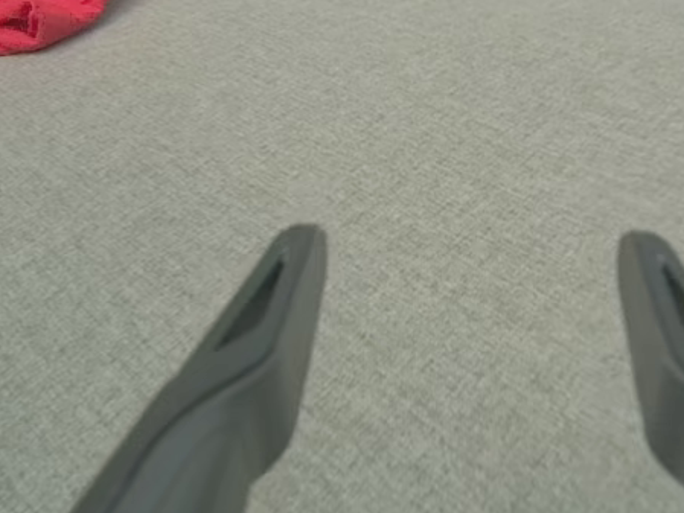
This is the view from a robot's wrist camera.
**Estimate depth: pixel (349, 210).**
242 millimeters.

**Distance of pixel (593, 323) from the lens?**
186 millimeters.

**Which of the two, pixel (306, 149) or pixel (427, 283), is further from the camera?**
Pixel (306, 149).

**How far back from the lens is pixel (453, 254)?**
216 millimeters.

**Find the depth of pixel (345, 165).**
263 millimeters.

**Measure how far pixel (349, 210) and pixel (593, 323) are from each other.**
89 millimeters.

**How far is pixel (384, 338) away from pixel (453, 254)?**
35 millimeters.

